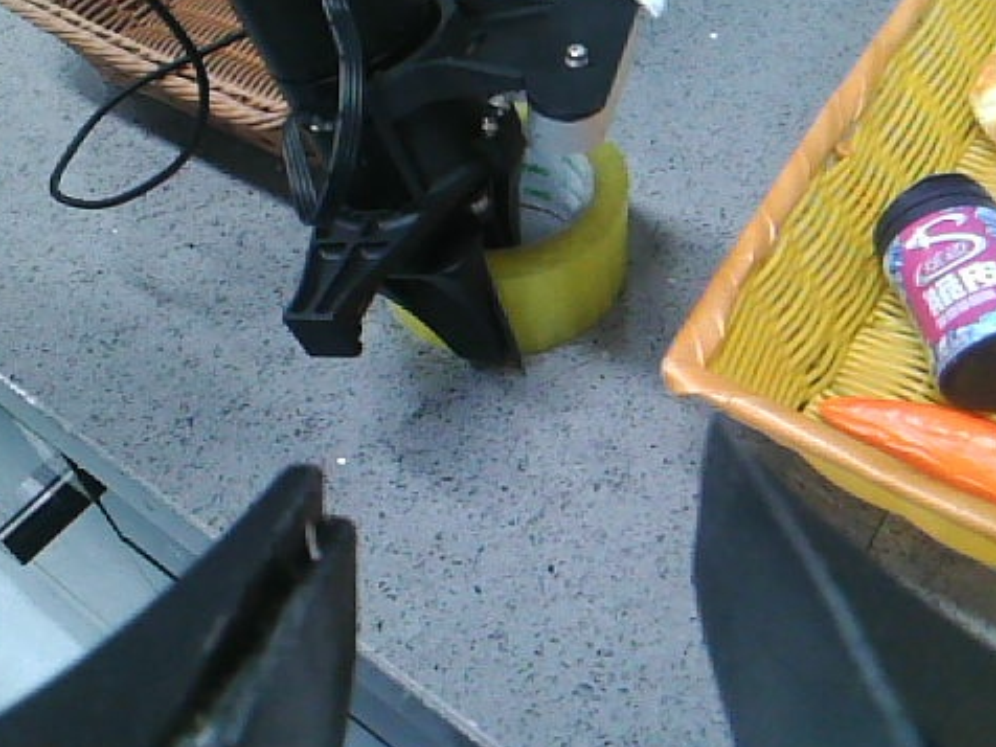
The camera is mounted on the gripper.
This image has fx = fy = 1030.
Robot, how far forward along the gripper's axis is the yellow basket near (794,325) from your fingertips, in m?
Moving straight along its axis, the tool tip reaches the level of the yellow basket near (794,325) after 0.245 m.

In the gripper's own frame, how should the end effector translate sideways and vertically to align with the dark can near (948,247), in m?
Aligning the claw with the dark can near (948,247) in the end effector's frame takes 0.158 m to the right and 0.060 m down.

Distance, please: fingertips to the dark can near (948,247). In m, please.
The distance from the fingertips to the dark can near (948,247) is 0.305 m.

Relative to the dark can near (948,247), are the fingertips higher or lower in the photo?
In the photo, the fingertips appear lower than the dark can near (948,247).

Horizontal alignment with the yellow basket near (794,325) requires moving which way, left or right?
Measured against the claw, the yellow basket near (794,325) lies right.

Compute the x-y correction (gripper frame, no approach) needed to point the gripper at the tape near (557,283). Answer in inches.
To center the tape near (557,283) on the tool axis, the gripper moves 0.7 in to the right and 3.1 in down.

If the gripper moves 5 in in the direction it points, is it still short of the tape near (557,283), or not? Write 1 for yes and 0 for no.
1

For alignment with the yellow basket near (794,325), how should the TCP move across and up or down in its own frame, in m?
The in-plane displacement from the gripper axis to the yellow basket near (794,325) amounts to 0.103 m to the right and 0.087 m down.

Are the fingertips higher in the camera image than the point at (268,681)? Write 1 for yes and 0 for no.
1.

